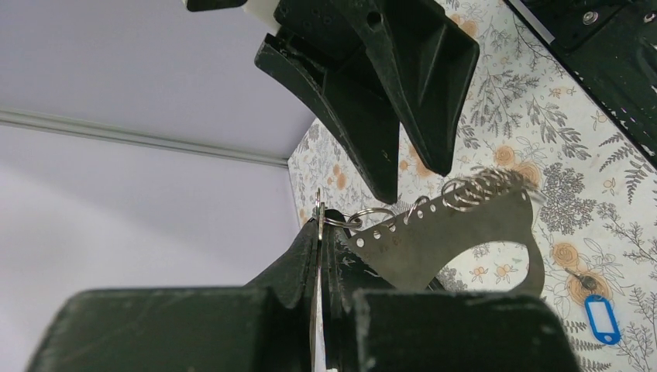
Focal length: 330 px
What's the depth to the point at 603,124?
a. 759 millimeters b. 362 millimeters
b
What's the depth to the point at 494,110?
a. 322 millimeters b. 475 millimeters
b
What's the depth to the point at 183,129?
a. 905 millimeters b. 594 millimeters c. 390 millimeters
a
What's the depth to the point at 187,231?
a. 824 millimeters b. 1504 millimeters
a
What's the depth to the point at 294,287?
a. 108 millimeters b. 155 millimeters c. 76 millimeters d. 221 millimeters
c
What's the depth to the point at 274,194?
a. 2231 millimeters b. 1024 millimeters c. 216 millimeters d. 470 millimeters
b
